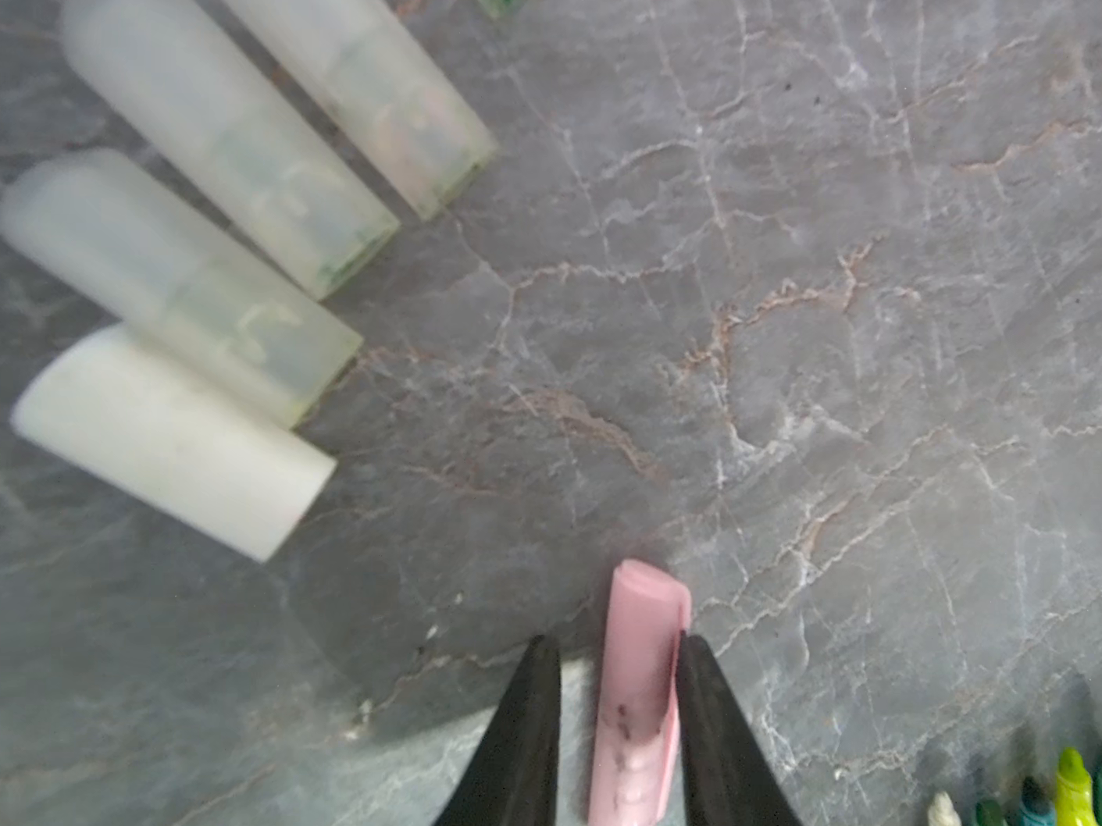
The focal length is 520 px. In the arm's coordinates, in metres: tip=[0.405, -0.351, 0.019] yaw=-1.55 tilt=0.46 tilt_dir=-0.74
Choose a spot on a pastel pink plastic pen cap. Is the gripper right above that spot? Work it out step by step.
Pastel pink plastic pen cap: at (629, 777)
Where the gripper would land: (610, 657)
Error right in the image ≈ 0.004 m
Error up in the image ≈ -0.023 m
Image right, in the arm's axes = (cos(yaw), sin(yaw)) = (cos(-1.55), sin(-1.55)) = (0.021, -1.000)
Image up, in the arm's axes = (-sin(yaw), cos(yaw)) = (1.000, 0.021)
Move = error right × image right + error up × image up = 0.004 × (0.021, -1.000) + (-0.023) × (1.000, 0.021) = (-0.023, -0.004) m
Target = tip + move = (0.405, -0.351) + (-0.023, -0.004) = (0.382, -0.355) m
Distance to move = √((-0.023)² + (-0.004)²) = 0.023 m
Lined up (within 0.02 m)? 0.023 ≥ 0.02, so no
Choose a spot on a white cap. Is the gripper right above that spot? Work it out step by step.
White cap: at (113, 410)
Where the gripper would land: (610, 657)
Error right in the image ≈ -0.064 m
Error up in the image ≈ 0.049 m
Image right, in the arm's axes = (cos(yaw), sin(yaw)) = (cos(-1.55), sin(-1.55)) = (0.021, -1.000)
Image up, in the arm's axes = (-sin(yaw), cos(yaw)) = (1.000, 0.021)
Move = error right × image right + error up × image up = -0.064 × (0.021, -1.000) + 0.049 × (1.000, 0.021) = (0.048, 0.065) m
Target = tip + move = (0.405, -0.351) + (0.048, 0.065) = (0.453, -0.286) m
Distance to move = √(0.048² + 0.065²) = 0.081 m
Lined up (within 0.02 m)? 0.081 ≥ 0.02, so no
